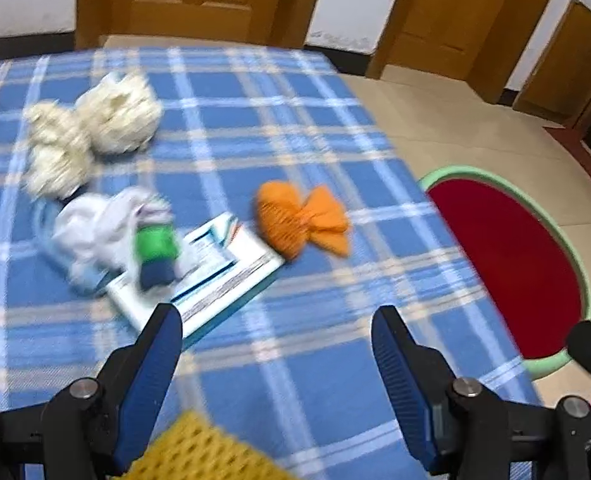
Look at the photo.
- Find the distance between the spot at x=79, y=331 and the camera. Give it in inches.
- Estimated at 7.2 in.
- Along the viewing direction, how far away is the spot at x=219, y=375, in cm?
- Roughly 19.3 cm.
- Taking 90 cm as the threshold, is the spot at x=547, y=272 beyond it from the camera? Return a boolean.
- false
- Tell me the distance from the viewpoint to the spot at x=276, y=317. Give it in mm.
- Looks like 223 mm.
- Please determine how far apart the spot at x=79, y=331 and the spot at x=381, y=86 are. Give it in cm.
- It comes to 183.1 cm.
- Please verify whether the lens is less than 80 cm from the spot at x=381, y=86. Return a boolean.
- false
